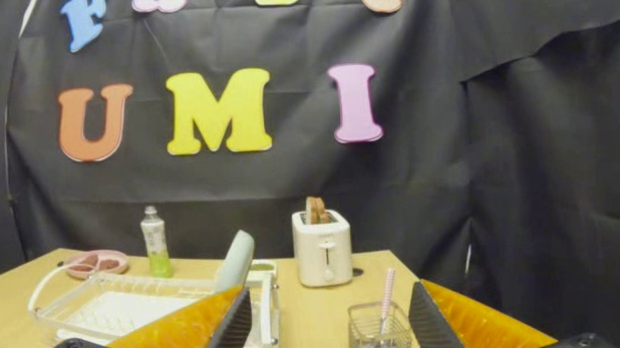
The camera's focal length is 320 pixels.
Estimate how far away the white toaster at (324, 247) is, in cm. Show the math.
Actual size ≈ 12.8 cm
Edges: (294, 250), (350, 246)
Apparent size = √((350 − 294)² + (250 − 246)²) = 56 px
Distance = focal length × actual size ÷ apparent size = 320 × 12.8 ÷ 56 = 73.1 cm
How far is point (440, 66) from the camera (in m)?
1.117
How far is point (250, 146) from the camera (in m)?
1.035
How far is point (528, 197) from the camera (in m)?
0.761
